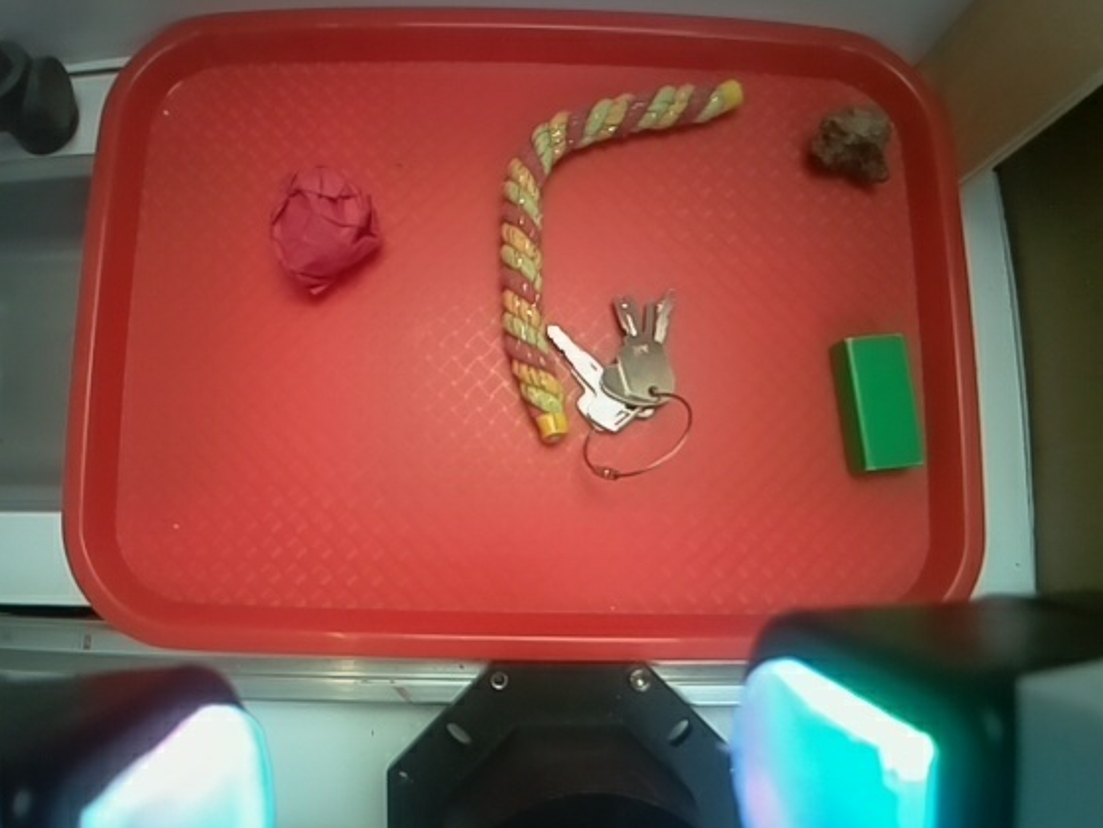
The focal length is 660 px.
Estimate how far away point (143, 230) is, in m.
0.30
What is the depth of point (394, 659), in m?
0.29
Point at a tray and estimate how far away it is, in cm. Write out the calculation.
Position in the image: (303, 477)
Endpoints: (78, 329), (969, 341)
Span in pixels = sqrt((969 - 78)^2 + (341 - 329)^2) = 891 px
Physical span ≈ 40.7 cm
Distance = focal length * physical span / span in pixels = 660 * 40.7 / 891 = 30.1 cm
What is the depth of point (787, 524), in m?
0.29
